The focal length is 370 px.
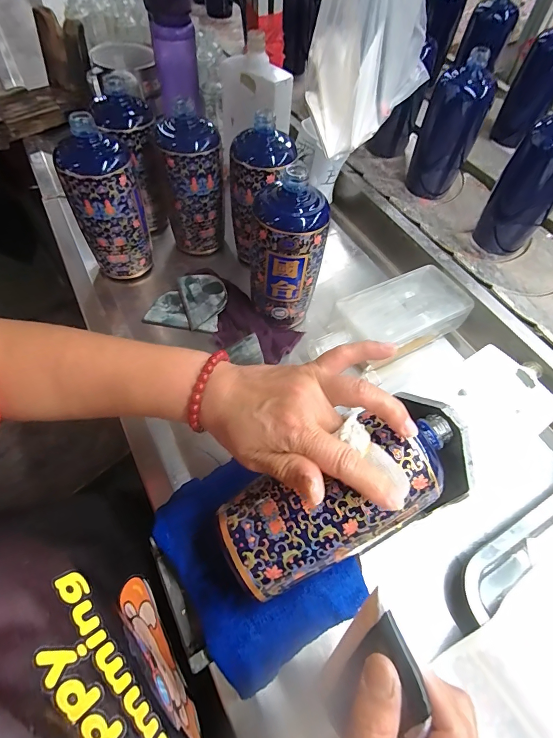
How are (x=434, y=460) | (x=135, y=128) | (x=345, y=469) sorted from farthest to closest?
(x=135, y=128), (x=434, y=460), (x=345, y=469)

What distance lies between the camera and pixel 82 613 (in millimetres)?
221

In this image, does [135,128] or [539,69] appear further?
[539,69]

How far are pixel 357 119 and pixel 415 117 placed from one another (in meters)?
0.320

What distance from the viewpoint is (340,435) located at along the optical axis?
227 mm

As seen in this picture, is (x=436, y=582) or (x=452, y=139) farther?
(x=452, y=139)

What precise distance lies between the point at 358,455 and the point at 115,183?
1.286ft

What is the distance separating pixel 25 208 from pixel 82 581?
1219mm

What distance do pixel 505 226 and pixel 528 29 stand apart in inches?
26.59

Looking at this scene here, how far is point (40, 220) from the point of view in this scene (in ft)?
3.663

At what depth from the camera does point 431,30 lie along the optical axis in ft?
2.619

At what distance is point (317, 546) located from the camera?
0.247 m

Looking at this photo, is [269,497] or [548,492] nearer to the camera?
[269,497]

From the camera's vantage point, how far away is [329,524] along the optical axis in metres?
0.247

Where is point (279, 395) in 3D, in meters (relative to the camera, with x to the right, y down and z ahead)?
(0.002, 0.017, 0.239)

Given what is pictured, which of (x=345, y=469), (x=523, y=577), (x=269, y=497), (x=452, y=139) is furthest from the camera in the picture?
(x=452, y=139)

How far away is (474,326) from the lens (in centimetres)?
50.3

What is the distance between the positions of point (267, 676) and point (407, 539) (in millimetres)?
193

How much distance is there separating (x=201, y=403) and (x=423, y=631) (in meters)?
0.294

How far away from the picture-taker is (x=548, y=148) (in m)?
0.456

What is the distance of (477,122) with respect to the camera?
21.87 inches

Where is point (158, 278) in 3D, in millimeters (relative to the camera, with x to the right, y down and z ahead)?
(-175, -134, 548)

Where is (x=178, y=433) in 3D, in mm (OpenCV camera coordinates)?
(-105, 69, 393)
